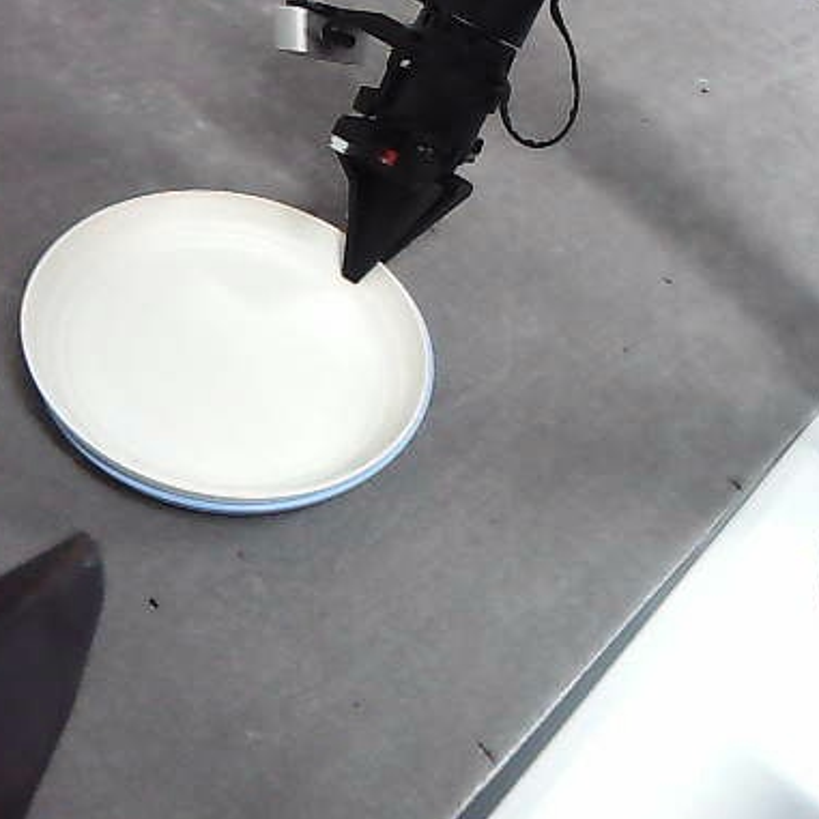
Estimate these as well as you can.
Right or left: which way to slide the gripper toward the white plate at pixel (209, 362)?
Answer: Left
